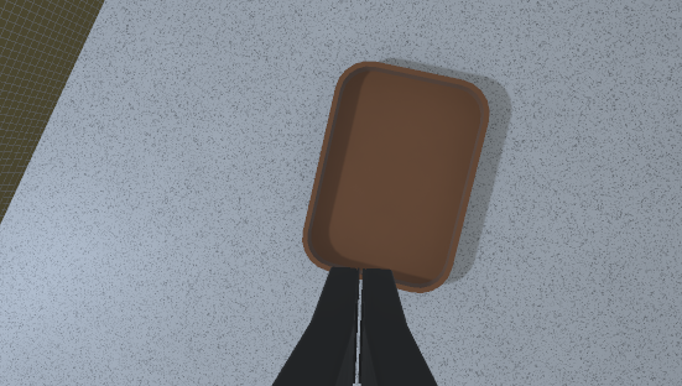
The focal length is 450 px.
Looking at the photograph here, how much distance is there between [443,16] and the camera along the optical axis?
0.378 m

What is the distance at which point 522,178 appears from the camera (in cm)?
37.2

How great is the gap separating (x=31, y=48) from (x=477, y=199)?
61.4 cm

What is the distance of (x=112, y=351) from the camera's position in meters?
0.429

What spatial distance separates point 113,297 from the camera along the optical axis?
428mm

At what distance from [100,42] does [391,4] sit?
26.4 cm

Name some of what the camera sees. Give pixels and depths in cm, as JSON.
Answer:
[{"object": "tray", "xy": [395, 173], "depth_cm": 38.4}]

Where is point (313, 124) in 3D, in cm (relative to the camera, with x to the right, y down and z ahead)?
(-2.2, -6.0, 39.6)

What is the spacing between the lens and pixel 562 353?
1.219 feet

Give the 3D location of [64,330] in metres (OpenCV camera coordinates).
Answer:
(-0.258, 0.130, 0.436)

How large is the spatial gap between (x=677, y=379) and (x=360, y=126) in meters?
0.335

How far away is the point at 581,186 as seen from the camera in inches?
14.40

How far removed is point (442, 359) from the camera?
38.6 centimetres

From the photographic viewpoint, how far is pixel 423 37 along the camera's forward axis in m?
0.381
